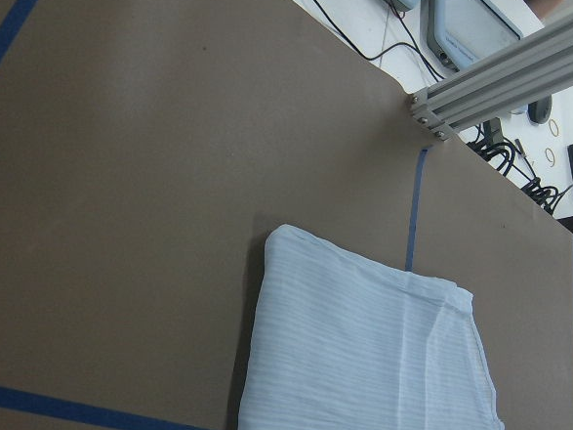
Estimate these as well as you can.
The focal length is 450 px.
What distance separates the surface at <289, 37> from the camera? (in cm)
approx. 44.3 cm

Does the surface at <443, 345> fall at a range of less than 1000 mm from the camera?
yes

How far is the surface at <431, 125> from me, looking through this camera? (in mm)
approx. 536 mm

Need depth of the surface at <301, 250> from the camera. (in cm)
approx. 38.8 cm

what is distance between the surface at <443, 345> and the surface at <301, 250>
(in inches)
approx. 8.3 in

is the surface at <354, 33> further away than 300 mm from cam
yes

